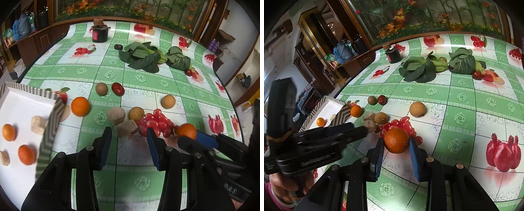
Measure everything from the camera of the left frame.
- Jaw opening for the tan chunks at (x=126, y=127)? A rough figure will do.
- Roughly 0.03 m.
- In this picture, how far from the camera is the tan chunks at (x=126, y=127)? A rough figure will do.
- Roughly 0.13 m.
